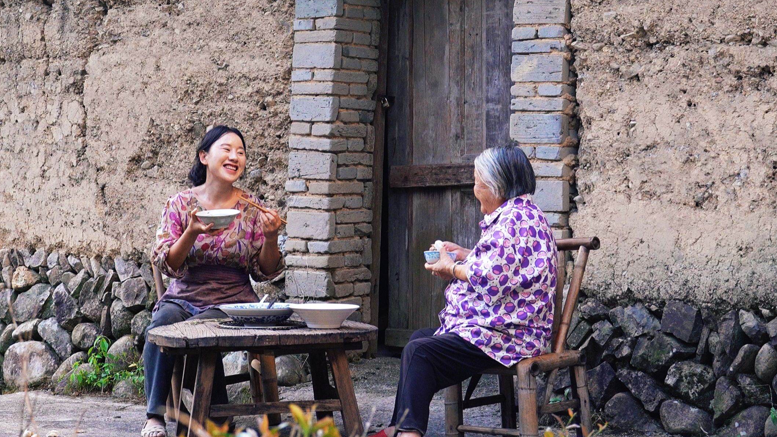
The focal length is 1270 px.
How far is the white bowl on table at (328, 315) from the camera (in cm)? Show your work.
Edges: (289, 306), (360, 306)
True size ≈ 27.7 cm
Size in pixels = 360 - 289 = 71 px
Depth = focal length * true size / size in pixels = 1270 * 27.7 / 71 = 495.5 cm
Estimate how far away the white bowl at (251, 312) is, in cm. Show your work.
Edges: (219, 309), (291, 309)
True size ≈ 29.2 cm
Size in pixels = 291 - 219 = 72 px
Depth = focal length * true size / size in pixels = 1270 * 29.2 / 72 = 515.1 cm
